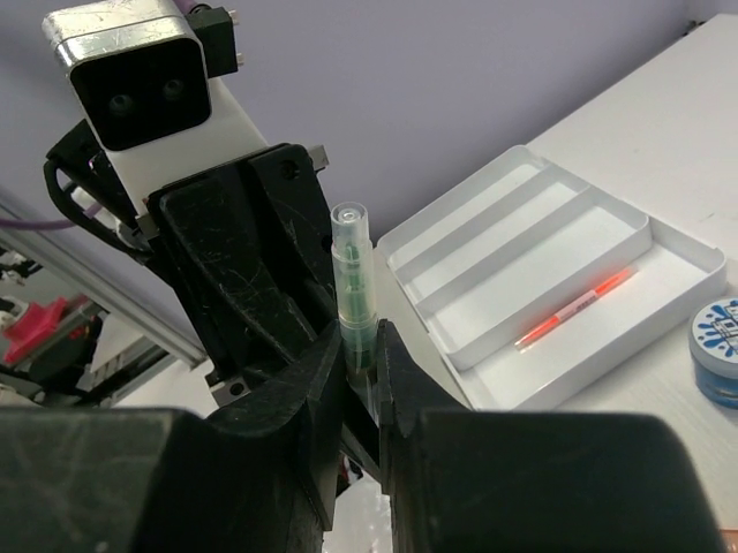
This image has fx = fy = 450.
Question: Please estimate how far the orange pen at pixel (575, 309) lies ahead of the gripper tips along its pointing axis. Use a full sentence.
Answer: Depth-wise, along the approach, the orange pen at pixel (575, 309) lies in front of the fingers by 199 millimeters.

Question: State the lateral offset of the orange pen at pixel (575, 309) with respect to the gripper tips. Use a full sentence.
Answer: To be in line with the orange pen at pixel (575, 309), the fingertips should slide 214 millimeters right.

